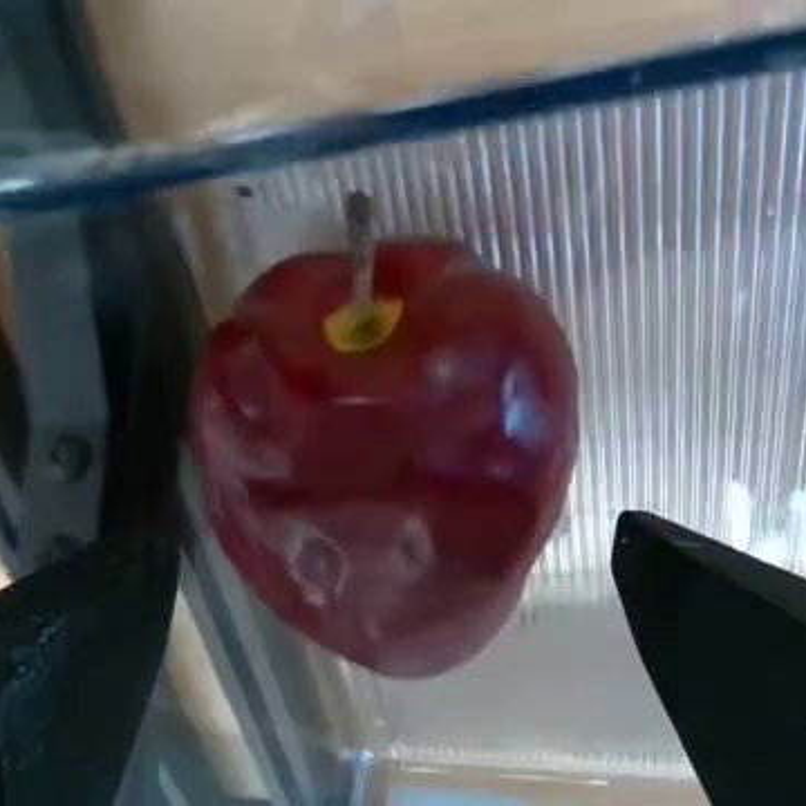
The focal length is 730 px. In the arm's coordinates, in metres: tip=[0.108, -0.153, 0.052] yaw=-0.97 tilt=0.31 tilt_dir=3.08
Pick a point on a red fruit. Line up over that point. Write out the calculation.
Red fruit: pixel (386, 457)
Where the gripper would land: (398, 509)
Gap right in the image ≈ -0.003 m
Gap up in the image ≈ 0.008 m
Image right, in the arm's axes = (cos(yaw), sin(yaw)) = (cos(-0.97), sin(-0.97)) = (0.565, -0.825)
Image up, in the arm's axes = (-sin(yaw), cos(yaw)) = (0.825, 0.565)
Move = gap right × image right + gap up × image up = -0.003 × (0.565, -0.825) + 0.008 × (0.825, 0.565) = (0.005, 0.007) m
Goal = tip + move = (0.108, -0.153) + (0.005, 0.007) = (0.113, -0.146) m
Distance to move = √(0.005² + 0.007²) = 0.009 m
Lined up before moving (within 0.02 m)? 0.009 < 0.02, so yes
